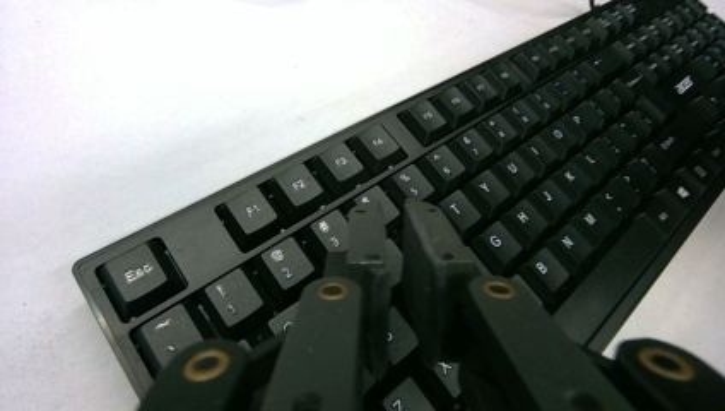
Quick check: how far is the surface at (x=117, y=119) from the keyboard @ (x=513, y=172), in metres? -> 0.169 metres.
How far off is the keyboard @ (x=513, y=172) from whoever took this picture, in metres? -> 0.160 metres.
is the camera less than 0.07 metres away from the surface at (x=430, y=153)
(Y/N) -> N.
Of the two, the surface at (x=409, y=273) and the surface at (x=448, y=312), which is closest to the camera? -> The surface at (x=448, y=312).
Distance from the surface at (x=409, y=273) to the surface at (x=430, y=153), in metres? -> 0.070 metres.
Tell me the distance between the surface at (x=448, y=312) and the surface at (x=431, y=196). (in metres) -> 0.075 metres.
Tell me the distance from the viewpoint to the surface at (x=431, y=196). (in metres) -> 0.145 metres.
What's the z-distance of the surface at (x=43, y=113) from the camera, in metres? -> 0.148 metres.
